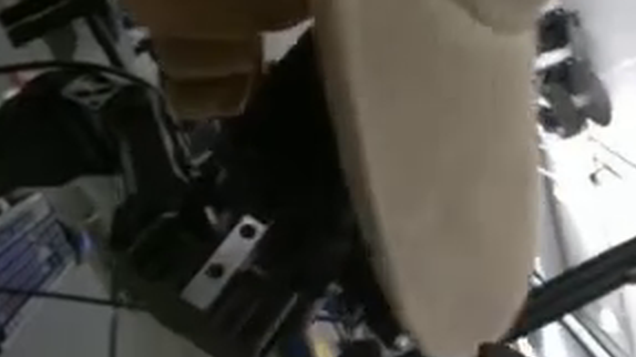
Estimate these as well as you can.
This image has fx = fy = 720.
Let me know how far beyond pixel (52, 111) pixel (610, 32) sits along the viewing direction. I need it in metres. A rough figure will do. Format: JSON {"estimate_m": 3.2}
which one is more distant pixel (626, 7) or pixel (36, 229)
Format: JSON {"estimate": "pixel (626, 7)"}
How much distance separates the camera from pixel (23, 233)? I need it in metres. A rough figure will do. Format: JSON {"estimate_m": 1.2}
